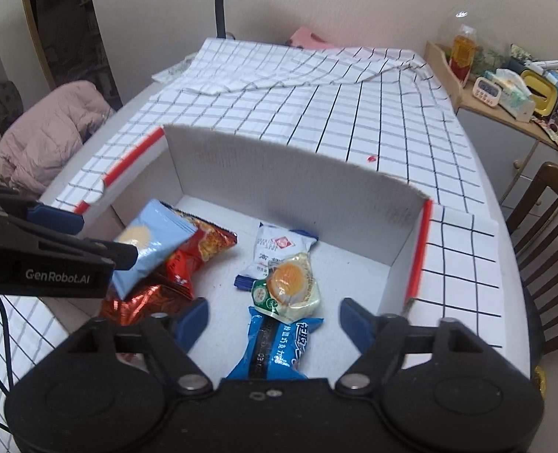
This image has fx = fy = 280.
For this image, is the camera closer to the yolk pastry packet at pixel (288, 286) or not, when compared with the white sachet at pixel (277, 245)? Write 1 for yes and 0 for no. 1
For this image, is the camera closer to the blue chocolate bar wrapper at pixel (277, 349) or not, when compared with point (81, 258)? Write 1 for yes and 0 for no. 0
For this image, is the camera closer to point (357, 131) or not, when compared with point (475, 118)? Write 1 for yes and 0 for no. 1
For this image, is the camera closer to point (445, 111) or not, when compared with point (173, 147)? Write 1 for yes and 0 for no. 0
For this image, is the camera closer to point (267, 261) or not, when compared with point (351, 37)? Write 1 for yes and 0 for no. 1
How far is the white sachet at pixel (277, 245) from the yolk pastry packet at pixel (288, 286) in cm? Number only. 6.2
Distance, the blue chocolate bar wrapper at pixel (277, 349) to point (445, 111) in cm? Number only. 60.6
